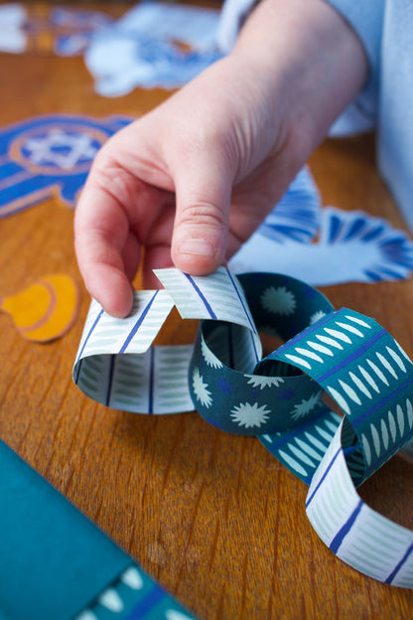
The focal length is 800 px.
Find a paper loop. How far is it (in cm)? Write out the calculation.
Pixel: (240, 359)
Edges: (226, 430), (290, 277)
Apparent size = sqrt((290 - 226)^2 + (430 - 277)^2) = 166 px
Real size ≈ 7.0 cm
Distance from the camera = focal length * real size / apparent size = 800 * 7.0 / 166 = 33.7 cm
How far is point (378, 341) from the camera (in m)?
0.317
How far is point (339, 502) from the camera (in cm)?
29.5
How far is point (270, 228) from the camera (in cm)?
45.8
